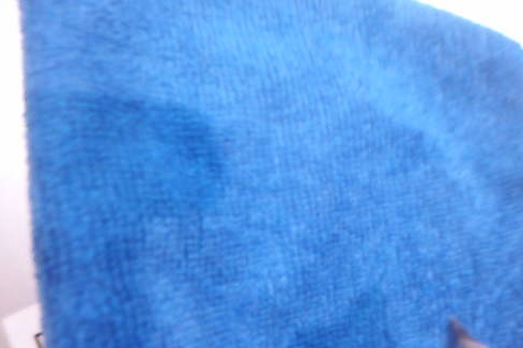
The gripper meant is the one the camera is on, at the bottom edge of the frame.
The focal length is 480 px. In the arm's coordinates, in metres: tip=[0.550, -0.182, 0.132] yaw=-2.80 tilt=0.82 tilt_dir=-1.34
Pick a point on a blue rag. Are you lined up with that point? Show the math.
Blue rag: at (293, 165)
Spot straight below the gripper: (268, 333)
Gap right in the image ≈ 0.004 m
Gap up in the image ≈ 0.042 m
Image right, in the arm's axes = (cos(yaw), sin(yaw)) = (cos(-2.80), sin(-2.80)) = (-0.942, -0.335)
Image up, in the arm's axes = (-sin(yaw), cos(yaw)) = (0.335, -0.942)
Move = gap right * image right + gap up * image up = 0.004 * (-0.942, -0.335) + 0.042 * (0.335, -0.942) = (0.010, -0.041) m
Goal = tip + move = (0.550, -0.182) + (0.010, -0.041) = (0.560, -0.223) m
Distance to move = sqrt(0.010^2 + (-0.041)^2) = 0.042 m
Lined up (within 0.02 m)? 0.042 >= 0.02, so no
